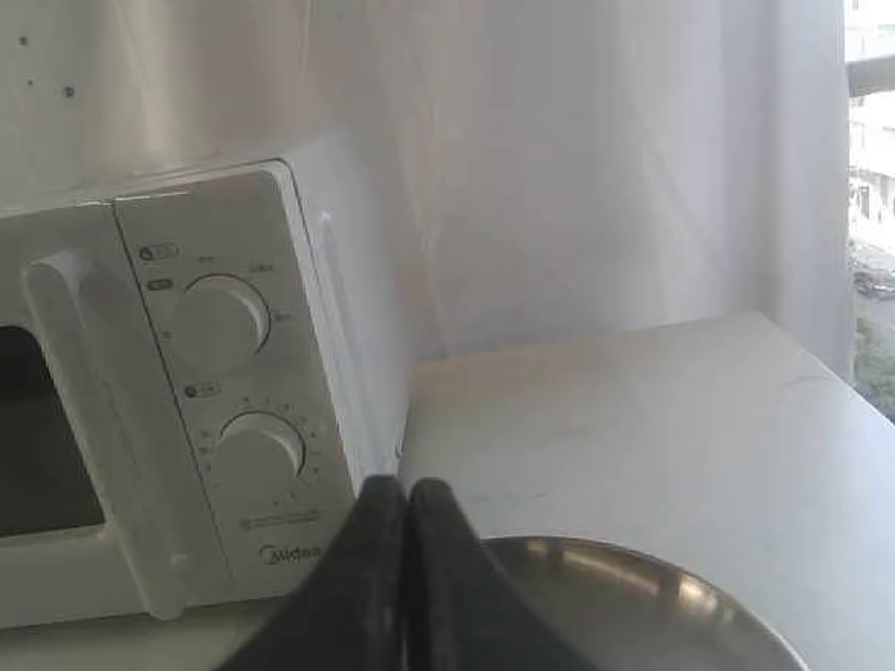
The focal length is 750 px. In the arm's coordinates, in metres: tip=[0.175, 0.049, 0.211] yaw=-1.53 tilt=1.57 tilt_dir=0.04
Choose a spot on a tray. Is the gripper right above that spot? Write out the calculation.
Tray: at (651, 627)
Where the gripper would land: below the image
Offset right in the image ≈ 0.079 m
Offset up in the image ≈ 0.203 m
Image right, in the arm's axes = (cos(yaw), sin(yaw)) = (cos(-1.53), sin(-1.53)) = (0.041, -0.999)
Image up, in the arm's axes = (-sin(yaw), cos(yaw)) = (0.999, 0.041)
Move = offset right × image right + offset up × image up = 0.079 × (0.041, -0.999) + 0.203 × (0.999, 0.041) = (0.206, -0.071) m
New position = tip + move = (0.175, 0.049) + (0.206, -0.071) = (0.381, -0.022) m
Length of the move = √(0.206² + (-0.071)²) = 0.218 m
Lined up (within 0.02 m)? 0.218 ≥ 0.02, so no
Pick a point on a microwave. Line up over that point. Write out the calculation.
Microwave: at (225, 384)
Where the gripper would land: below the image
Offset right in the image ≈ -0.107 m
Offset up in the image ≈ 0.254 m
Image right, in the arm's axes = (cos(yaw), sin(yaw)) = (cos(-1.53), sin(-1.53)) = (0.041, -0.999)
Image up, in the arm's axes = (-sin(yaw), cos(yaw)) = (0.999, 0.041)
Move = offset right × image right + offset up × image up = -0.107 × (0.041, -0.999) + 0.254 × (0.999, 0.041) = (0.249, 0.117) m
New position = tip + move = (0.175, 0.049) + (0.249, 0.117) = (0.424, 0.166) m
Length of the move = √(0.249² + 0.117²) = 0.275 m
Lined up before moving (within 0.02 m)? 0.275 ≥ 0.02, so no
